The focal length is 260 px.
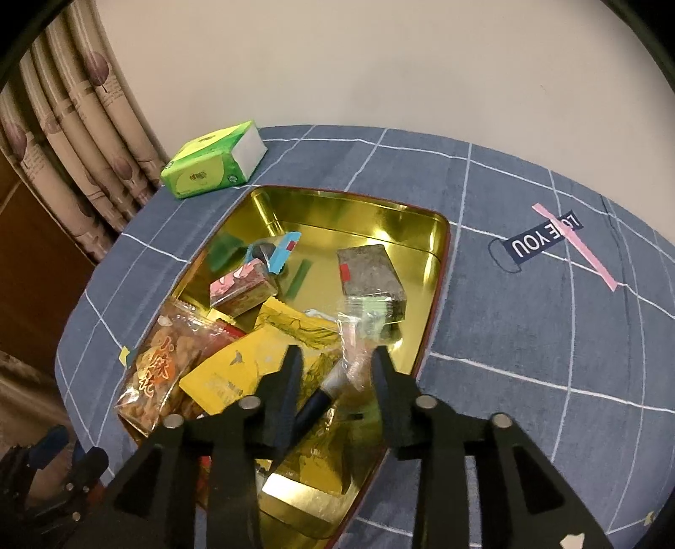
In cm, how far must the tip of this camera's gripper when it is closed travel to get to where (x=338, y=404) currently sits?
3.2

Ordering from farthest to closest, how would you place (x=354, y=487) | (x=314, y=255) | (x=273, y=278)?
1. (x=314, y=255)
2. (x=273, y=278)
3. (x=354, y=487)

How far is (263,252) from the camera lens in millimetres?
204

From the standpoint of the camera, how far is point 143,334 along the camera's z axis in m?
0.213

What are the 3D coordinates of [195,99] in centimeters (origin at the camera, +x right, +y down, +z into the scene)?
(-32.0, -42.7, 41.1)

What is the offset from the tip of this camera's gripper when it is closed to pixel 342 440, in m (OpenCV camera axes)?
(0.002, 0.053, 0.003)

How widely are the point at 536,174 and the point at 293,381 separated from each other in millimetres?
370

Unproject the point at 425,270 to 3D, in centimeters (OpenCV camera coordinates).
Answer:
(7.1, -1.3, 19.9)

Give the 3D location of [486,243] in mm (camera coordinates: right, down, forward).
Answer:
(135, -39, 204)

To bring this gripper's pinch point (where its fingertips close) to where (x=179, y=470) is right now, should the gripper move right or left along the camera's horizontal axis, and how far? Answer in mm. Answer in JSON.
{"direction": "left", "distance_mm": 42}

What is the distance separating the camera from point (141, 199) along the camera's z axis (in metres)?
0.632

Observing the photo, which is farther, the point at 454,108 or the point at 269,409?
the point at 454,108

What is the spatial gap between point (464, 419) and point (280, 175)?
12.72 inches

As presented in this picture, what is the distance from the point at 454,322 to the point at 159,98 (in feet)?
2.653

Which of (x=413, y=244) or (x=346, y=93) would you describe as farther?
(x=346, y=93)

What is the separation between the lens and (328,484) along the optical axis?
4.77 inches

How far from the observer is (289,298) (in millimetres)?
207

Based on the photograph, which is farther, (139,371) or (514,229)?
(514,229)

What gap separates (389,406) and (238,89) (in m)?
0.548

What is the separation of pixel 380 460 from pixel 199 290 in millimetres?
182

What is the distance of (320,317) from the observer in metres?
0.176

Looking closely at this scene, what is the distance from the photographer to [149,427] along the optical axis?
111 mm

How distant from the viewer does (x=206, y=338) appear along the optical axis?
0.495ft

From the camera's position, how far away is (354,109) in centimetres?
33.3

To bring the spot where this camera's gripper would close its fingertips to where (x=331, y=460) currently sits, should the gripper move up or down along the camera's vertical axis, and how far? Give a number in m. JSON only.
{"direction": "down", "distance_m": 0.063}

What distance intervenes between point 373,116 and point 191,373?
0.395 metres

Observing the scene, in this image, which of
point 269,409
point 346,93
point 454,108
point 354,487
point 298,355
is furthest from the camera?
point 346,93
